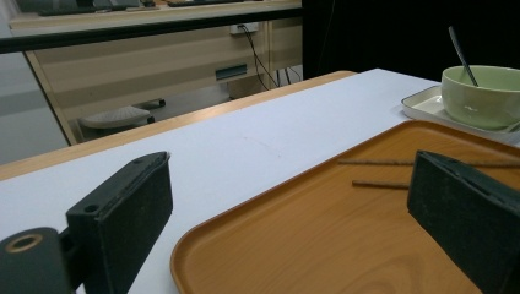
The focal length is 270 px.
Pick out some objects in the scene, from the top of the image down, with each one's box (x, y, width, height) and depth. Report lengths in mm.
- white power outlet: [231, 22, 28, 12], 1463 mm
- light green bowl: [440, 65, 80, 65], 332 mm
- white rectangular plate: [401, 86, 119, 59], 453 mm
- gray stool: [80, 107, 75, 22], 1732 mm
- brown wooden tray: [170, 121, 350, 173], 229 mm
- brown chopstick: [338, 158, 182, 10], 311 mm
- brown chopstick: [352, 180, 58, 10], 279 mm

